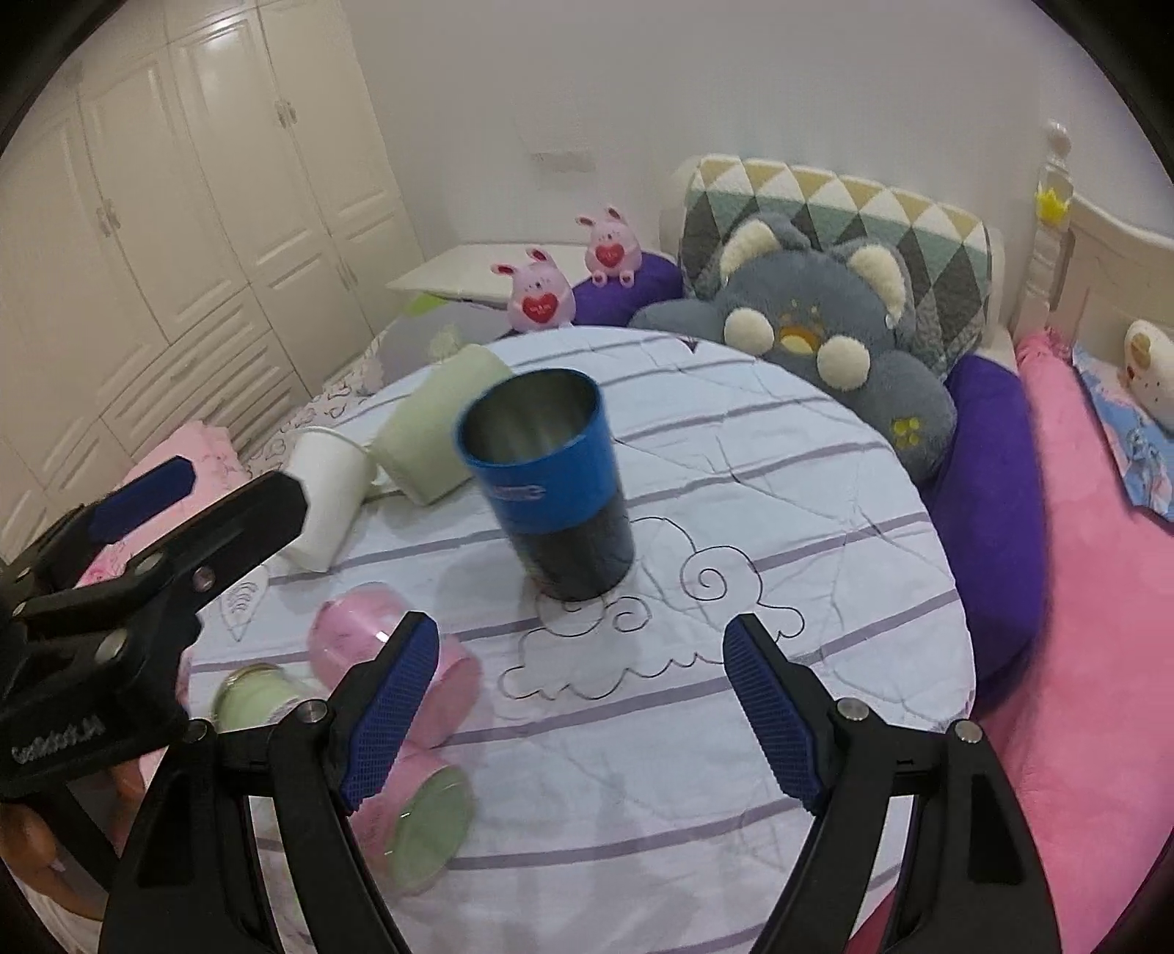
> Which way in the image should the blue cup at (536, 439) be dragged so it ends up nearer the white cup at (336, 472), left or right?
left
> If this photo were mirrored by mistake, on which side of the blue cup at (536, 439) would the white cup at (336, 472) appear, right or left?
right
